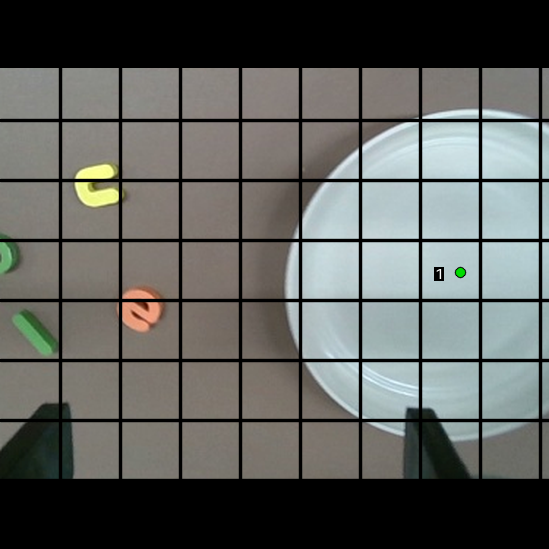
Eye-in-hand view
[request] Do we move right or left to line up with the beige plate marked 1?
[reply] right
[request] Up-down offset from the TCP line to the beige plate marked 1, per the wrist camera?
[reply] 0.4 cm up
